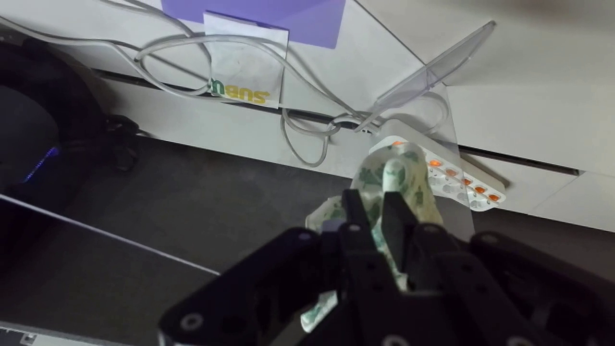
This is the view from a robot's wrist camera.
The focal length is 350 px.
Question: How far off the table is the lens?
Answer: 463 mm

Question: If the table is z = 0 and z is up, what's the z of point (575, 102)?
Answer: 0 mm

